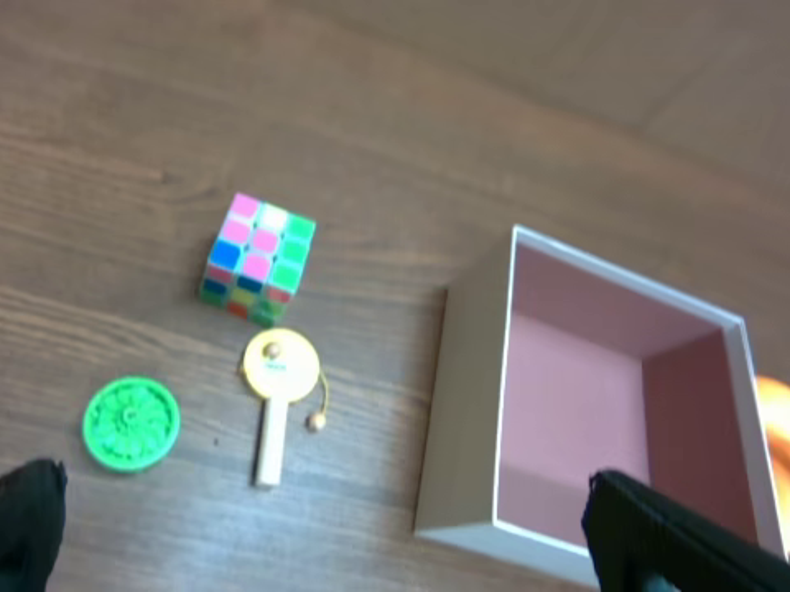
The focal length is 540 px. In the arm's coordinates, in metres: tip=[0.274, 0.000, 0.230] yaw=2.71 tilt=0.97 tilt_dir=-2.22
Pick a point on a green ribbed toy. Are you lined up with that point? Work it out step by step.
Green ribbed toy: pixel (134, 410)
Where the gripper would land, going straight down: (195, 543)
Error right in the picture ≈ -0.044 m
Error up in the picture ≈ 0.067 m
Picture right, in the arm's axes = (cos(yaw), sin(yaw)) = (cos(2.71), sin(2.71)) = (-0.908, 0.418)
Picture up, in the arm's axes = (-sin(yaw), cos(yaw)) = (-0.418, -0.908)
Move = error right × picture right + error up × picture up = -0.044 × (-0.908, 0.418) + 0.067 × (-0.418, -0.908) = (0.012, -0.079) m
Target = tip + move = (0.274, 0.000) + (0.012, -0.079) = (0.286, -0.079) m
Length of the move = √(0.012² + (-0.079)²) = 0.080 m
Lined up (within 0.02 m)? 0.080 ≥ 0.02, so no
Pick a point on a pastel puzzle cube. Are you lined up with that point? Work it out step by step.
Pastel puzzle cube: pixel (262, 247)
Where the gripper would land, going straight down: (195, 543)
Error right in the picture ≈ 0.015 m
Error up in the picture ≈ 0.166 m
Picture right, in the arm's axes = (cos(yaw), sin(yaw)) = (cos(2.71), sin(2.71)) = (-0.908, 0.418)
Picture up, in the arm's axes = (-sin(yaw), cos(yaw)) = (-0.418, -0.908)
Move = error right × picture right + error up × picture up = 0.015 × (-0.908, 0.418) + 0.166 × (-0.418, -0.908) = (-0.083, -0.144) m
Target = tip + move = (0.274, 0.000) + (-0.083, -0.144) = (0.191, -0.144) m
Length of the move = √((-0.083)² + (-0.144)²) = 0.166 m
Lined up (within 0.02 m)? 0.166 ≥ 0.02, so no
